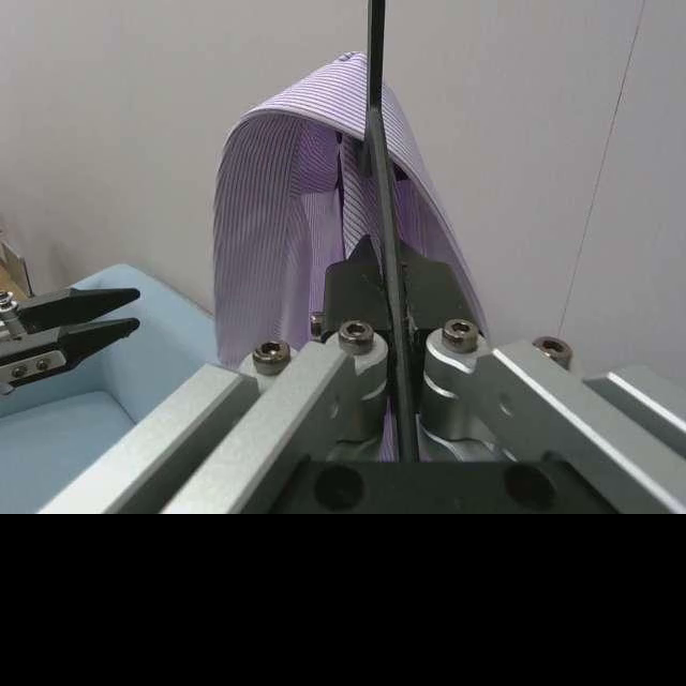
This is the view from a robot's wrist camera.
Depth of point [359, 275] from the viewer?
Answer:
15.7 centimeters.
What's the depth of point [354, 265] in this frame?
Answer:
16.4 centimeters.
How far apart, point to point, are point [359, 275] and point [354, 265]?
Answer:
0.8 centimeters.
